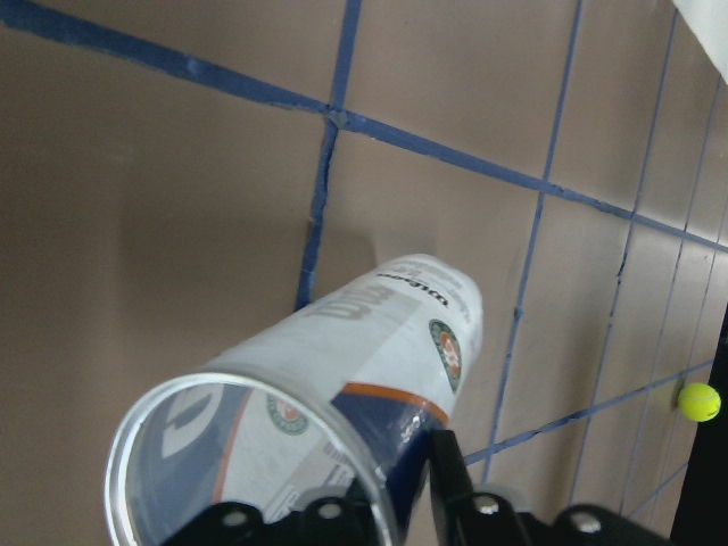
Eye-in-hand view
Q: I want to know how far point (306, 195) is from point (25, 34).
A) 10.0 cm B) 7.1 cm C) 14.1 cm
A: C
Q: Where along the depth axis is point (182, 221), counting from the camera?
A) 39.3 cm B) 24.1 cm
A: B
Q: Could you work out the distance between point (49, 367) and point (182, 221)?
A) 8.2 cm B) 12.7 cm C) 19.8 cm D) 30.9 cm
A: A
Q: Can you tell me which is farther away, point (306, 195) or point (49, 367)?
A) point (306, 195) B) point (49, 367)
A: A
